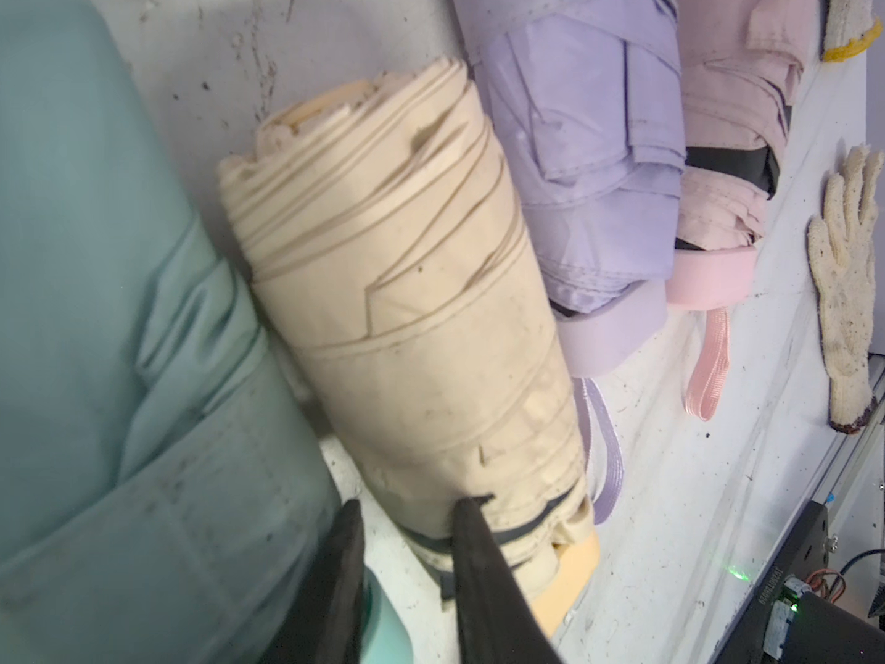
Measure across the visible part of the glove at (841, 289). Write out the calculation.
Actual size ≈ 21.1 cm
Edge pixels: (835, 429), (847, 157)
Size in pixels = √((847 − 835)² + (429 − 157)²) = 272 px
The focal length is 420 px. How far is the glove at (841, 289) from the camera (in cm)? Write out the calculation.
Depth = focal length × actual size / size in pixels = 420 × 21.1 / 272 = 32.6 cm
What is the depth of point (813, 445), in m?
0.344
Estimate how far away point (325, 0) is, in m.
0.105
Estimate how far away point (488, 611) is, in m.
0.064
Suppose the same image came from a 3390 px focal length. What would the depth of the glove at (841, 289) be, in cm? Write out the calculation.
Depth = focal length × actual size / size in pixels = 3390 × 21.1 / 272 = 263.0 cm
